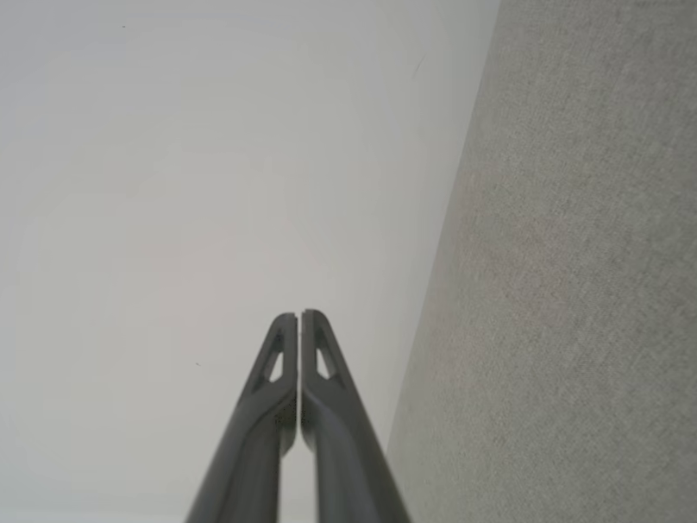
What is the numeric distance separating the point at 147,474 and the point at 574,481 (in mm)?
743

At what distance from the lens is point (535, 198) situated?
25.9 centimetres

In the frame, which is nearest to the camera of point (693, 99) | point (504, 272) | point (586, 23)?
point (693, 99)

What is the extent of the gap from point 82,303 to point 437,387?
1.590 feet

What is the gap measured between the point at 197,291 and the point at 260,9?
1.196ft

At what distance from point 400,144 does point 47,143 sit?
435 mm

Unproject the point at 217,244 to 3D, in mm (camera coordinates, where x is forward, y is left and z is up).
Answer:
(554, 175, 22)

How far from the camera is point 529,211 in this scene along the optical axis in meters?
0.26

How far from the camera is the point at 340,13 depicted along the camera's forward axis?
0.48m

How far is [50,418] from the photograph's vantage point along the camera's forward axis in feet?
2.09

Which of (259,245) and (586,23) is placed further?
(259,245)

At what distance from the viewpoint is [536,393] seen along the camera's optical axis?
0.25 metres

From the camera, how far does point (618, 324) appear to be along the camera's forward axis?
0.19 m

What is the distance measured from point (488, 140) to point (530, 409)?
0.19 meters

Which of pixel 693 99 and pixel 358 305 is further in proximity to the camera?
pixel 358 305

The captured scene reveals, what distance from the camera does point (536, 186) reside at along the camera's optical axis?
25.8 centimetres

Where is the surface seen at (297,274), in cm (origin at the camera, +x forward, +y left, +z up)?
(59.6, 7.3, -1.8)

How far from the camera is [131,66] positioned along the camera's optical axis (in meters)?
0.45

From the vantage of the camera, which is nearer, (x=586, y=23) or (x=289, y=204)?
(x=586, y=23)

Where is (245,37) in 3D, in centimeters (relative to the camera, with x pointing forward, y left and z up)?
(46.2, 11.6, 25.3)

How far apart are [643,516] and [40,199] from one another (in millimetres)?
618

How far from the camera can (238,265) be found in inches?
22.57

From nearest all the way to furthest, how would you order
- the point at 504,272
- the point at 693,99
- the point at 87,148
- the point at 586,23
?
the point at 693,99 → the point at 586,23 → the point at 504,272 → the point at 87,148
